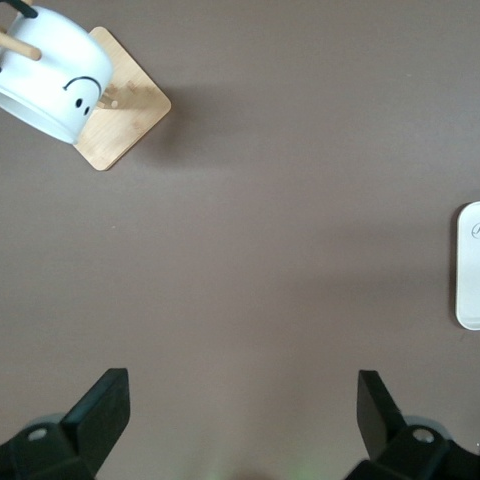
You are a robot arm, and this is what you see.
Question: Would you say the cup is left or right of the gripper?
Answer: left

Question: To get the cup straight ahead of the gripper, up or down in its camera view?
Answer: up

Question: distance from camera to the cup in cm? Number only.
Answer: 32.9

